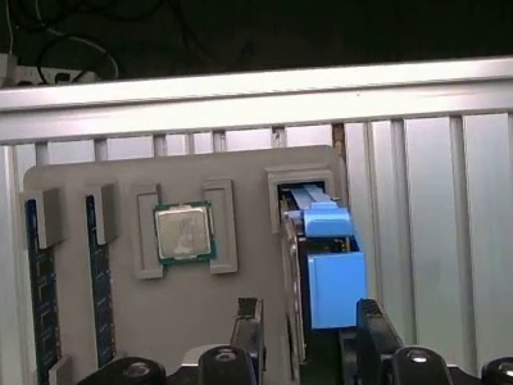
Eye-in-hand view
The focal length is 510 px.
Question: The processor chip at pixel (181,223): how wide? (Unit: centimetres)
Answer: 3.4 centimeters, roughly.

